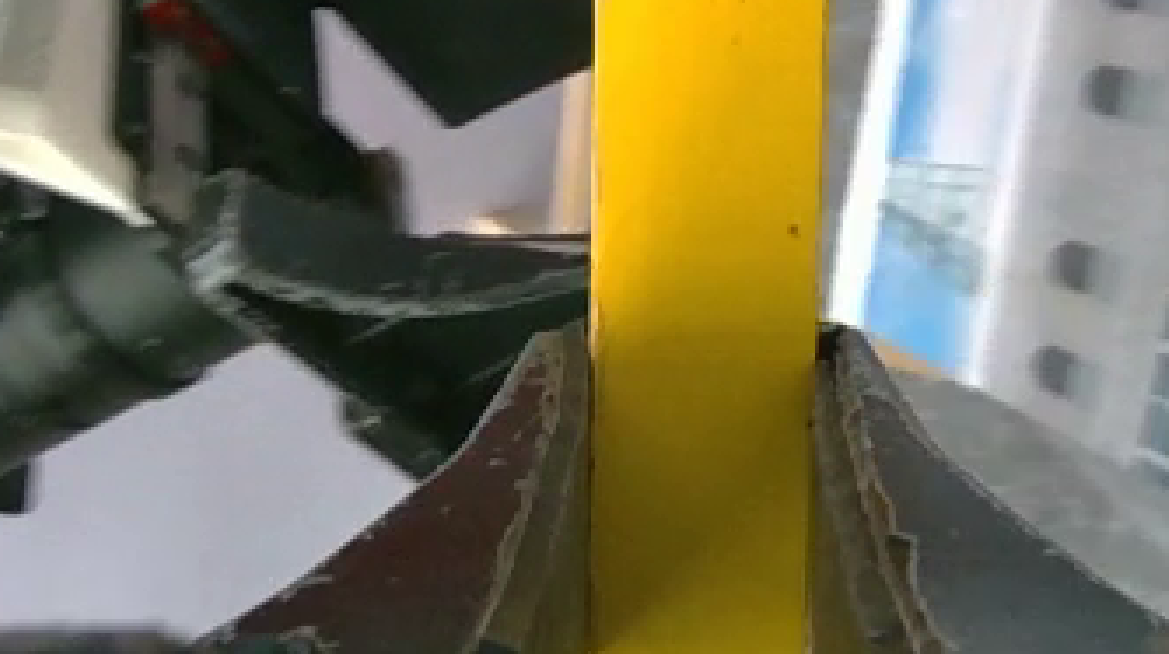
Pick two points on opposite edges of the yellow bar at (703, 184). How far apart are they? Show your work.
True size ≈ 1.8 cm
Edge pixels: (596, 182), (816, 187)
Apparent size = √((816 − 596)² + (187 − 182)²) = 220 px
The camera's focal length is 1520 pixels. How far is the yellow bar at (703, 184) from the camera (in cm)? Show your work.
Distance from the camera = focal length × true size ÷ apparent size = 1520 × 1.8 ÷ 220 = 12.4 cm
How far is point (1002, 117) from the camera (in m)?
0.538
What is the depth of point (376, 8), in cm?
35.9
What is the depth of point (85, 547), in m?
0.772
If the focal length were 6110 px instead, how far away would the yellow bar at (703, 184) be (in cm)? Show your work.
Distance from the camera = focal length × true size ÷ apparent size = 6110 × 1.8 ÷ 220 = 50.0 cm
